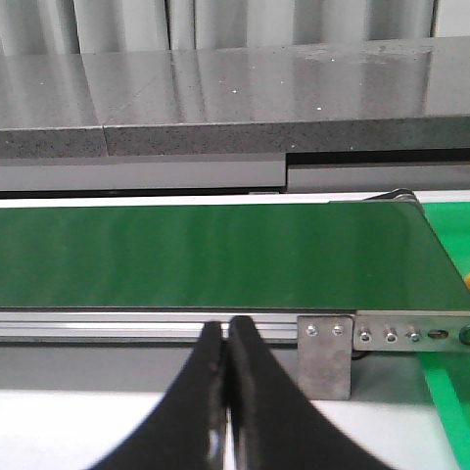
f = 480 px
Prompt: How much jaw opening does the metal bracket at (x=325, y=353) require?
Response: The estimated width of the metal bracket at (x=325, y=353) is 31 millimetres.

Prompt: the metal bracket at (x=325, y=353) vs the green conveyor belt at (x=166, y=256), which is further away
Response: Given the metal bracket at (x=325, y=353) and the green conveyor belt at (x=166, y=256), the farther one from the lens is the green conveyor belt.

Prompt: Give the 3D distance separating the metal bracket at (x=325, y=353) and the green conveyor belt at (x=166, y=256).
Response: Between the metal bracket at (x=325, y=353) and the green conveyor belt at (x=166, y=256), the distance is 130 millimetres.

